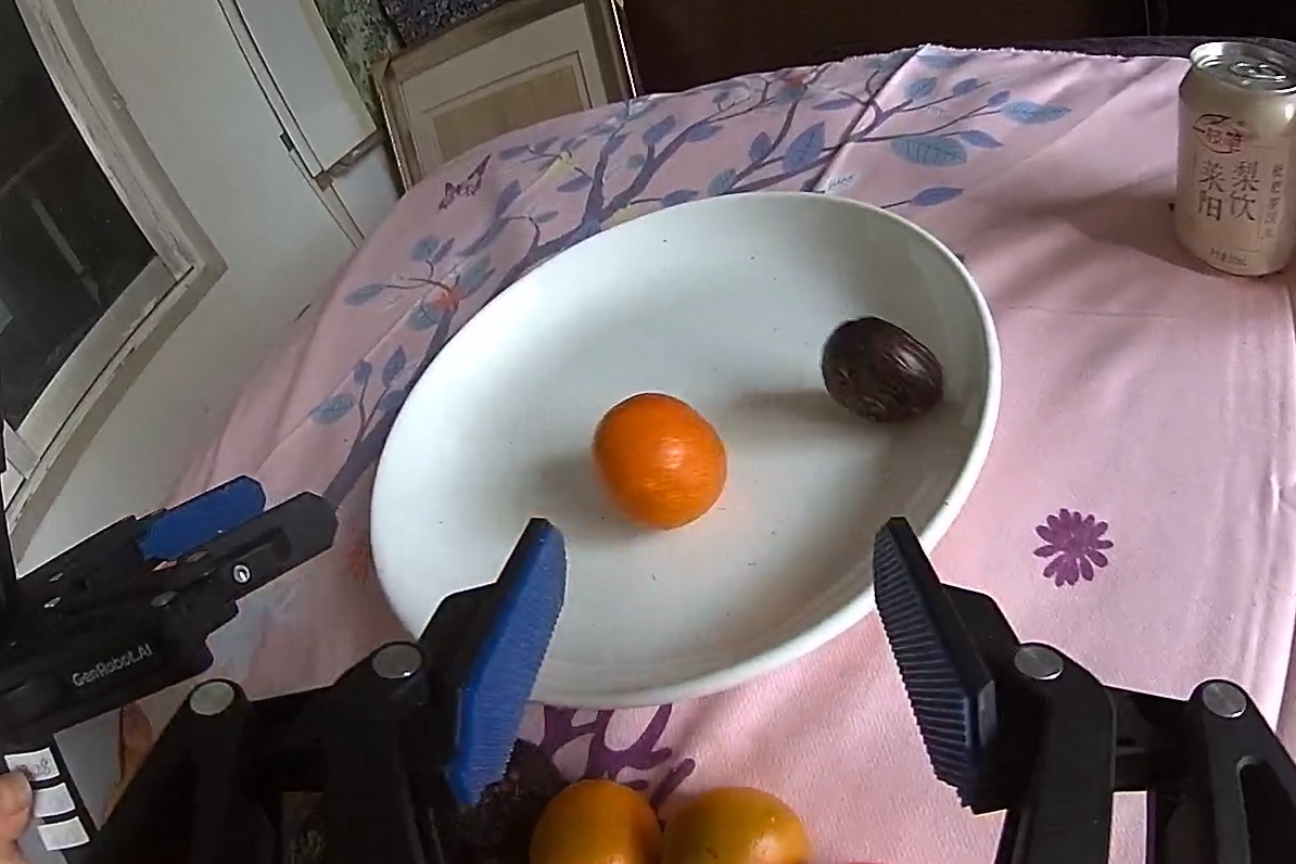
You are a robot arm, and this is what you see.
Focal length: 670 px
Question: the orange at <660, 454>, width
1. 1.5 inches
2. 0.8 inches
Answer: 1.

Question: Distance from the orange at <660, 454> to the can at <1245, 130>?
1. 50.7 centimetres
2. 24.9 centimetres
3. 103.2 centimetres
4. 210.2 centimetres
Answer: 2.

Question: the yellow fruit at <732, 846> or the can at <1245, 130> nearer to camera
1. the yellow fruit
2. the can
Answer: 1.

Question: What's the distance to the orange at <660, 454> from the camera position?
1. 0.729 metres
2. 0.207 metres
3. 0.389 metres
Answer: 2.

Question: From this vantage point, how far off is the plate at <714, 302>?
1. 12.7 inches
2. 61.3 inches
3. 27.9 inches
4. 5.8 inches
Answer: 1.

